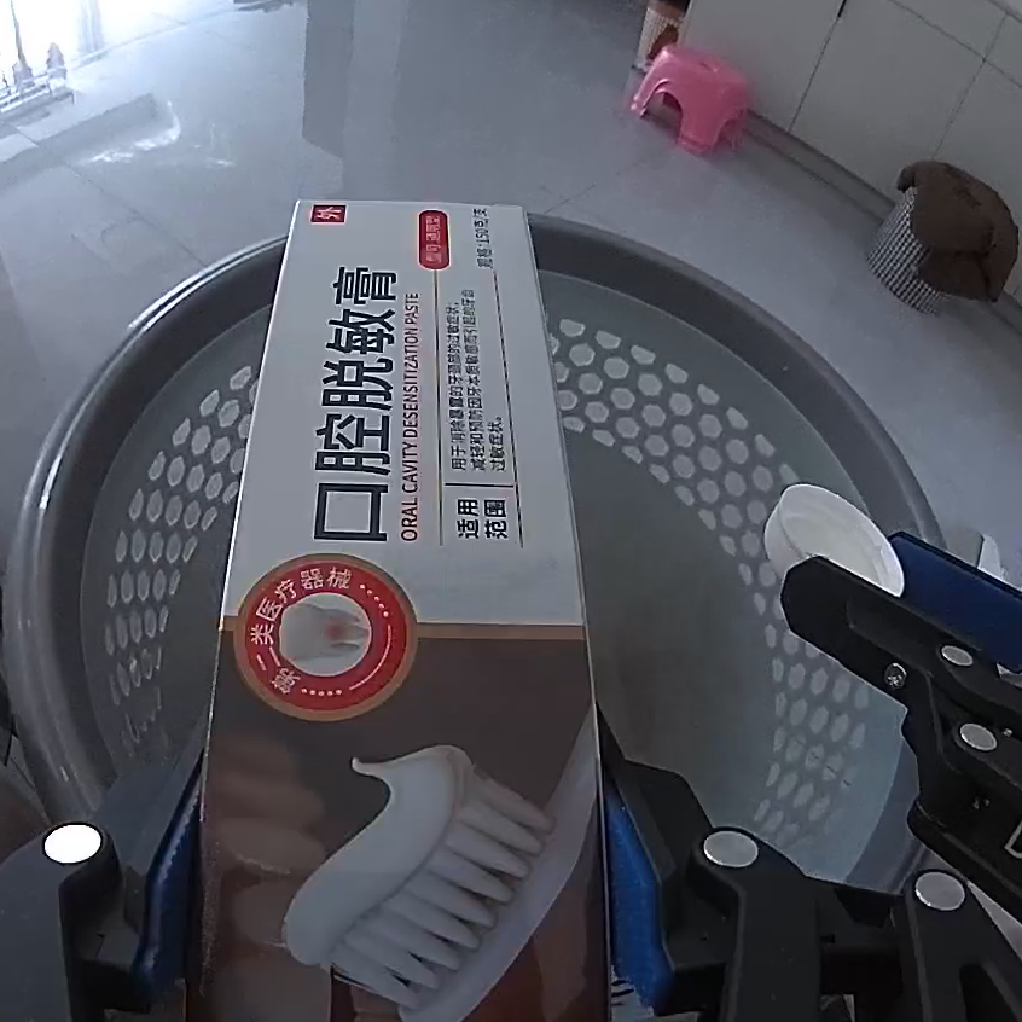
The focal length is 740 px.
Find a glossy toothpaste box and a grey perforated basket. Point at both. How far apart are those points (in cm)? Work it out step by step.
Glossy toothpaste box: pixel (404, 580), depth ≈ 10.3 cm
Grey perforated basket: pixel (706, 459), depth ≈ 26.4 cm
Offset in the image plane ≈ 11.9 cm
Depth offset = 26.4 - 10.3 = 16.1 cm
Total distance = √(offset in the image plane² + depth offset²) = √(11.9² + 16.1²) = 20.0 cm
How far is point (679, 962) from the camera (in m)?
0.063
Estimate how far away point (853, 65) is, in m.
1.490
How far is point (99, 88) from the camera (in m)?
1.706
